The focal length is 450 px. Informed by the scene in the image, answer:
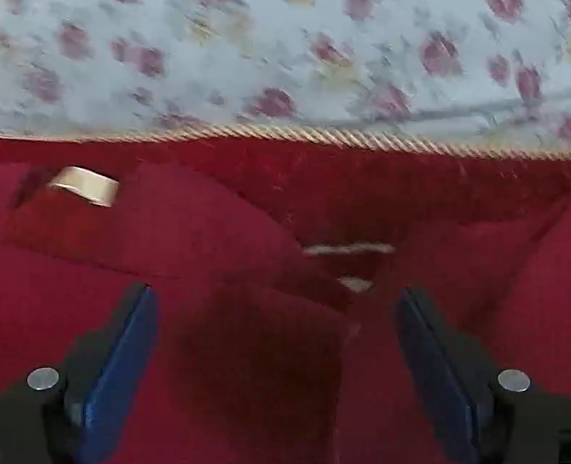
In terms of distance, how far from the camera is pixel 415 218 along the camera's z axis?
272 millimetres

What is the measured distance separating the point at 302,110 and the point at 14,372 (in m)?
0.242

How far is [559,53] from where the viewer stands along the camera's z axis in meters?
0.245

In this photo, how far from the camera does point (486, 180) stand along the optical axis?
0.284 meters

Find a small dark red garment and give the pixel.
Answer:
(82, 326)

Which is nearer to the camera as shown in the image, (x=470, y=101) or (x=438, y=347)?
(x=438, y=347)

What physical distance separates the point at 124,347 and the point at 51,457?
0.116 ft

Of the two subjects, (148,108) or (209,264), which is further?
(148,108)

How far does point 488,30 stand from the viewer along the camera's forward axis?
0.812ft

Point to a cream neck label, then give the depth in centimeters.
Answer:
(85, 185), 27.1 centimeters

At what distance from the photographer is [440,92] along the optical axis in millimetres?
272

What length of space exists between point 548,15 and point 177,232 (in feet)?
0.903

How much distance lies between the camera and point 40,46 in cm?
28.6

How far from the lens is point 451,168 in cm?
29.2

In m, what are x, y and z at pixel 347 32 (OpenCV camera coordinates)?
(0.040, -0.126, 0.261)

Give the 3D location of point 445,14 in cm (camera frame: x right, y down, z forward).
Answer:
(10.4, -13.6, 24.7)

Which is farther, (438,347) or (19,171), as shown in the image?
(19,171)

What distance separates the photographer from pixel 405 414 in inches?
5.26

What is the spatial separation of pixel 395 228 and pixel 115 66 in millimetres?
226
